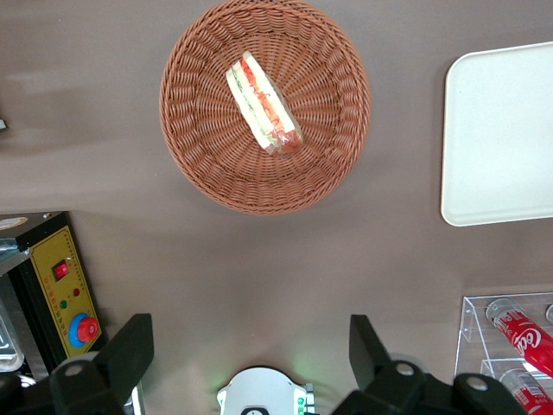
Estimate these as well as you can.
1. Figure out whether the sandwich at (262, 104) or the basket at (200, 155) is nearer the camera.
the sandwich
2. the depth at the point at (338, 56)? Give it in centimetres. Roughly is fine. Say it as you would aloud.
forty-five centimetres
3. Which one is deeper in the image, the point at (147, 367) or the yellow control box at (61, 290)?
the yellow control box at (61, 290)
4. Please verify whether the lens is less than 85 centimetres from the tray at (501, 138). Yes or no?
yes
5. Compute the depth of the point at (34, 28) in camera coordinates. Give it in centimetres. Roughly is fine. Say it as you would aloud.
forty-nine centimetres
6. does the point at (373, 30) exceed 30 centimetres in distance from the camera
Yes or no?
yes
7. How far does the camera sit from the point at (225, 131)? Give it in centimetres. Roughly is fine. Say it as you would aloud.
fifty-two centimetres
8. Where along the depth axis is the point at (9, 268), counting from the camera? Give it in centimetres. Roughly is fine. Say it as you would aloud.
forty-six centimetres
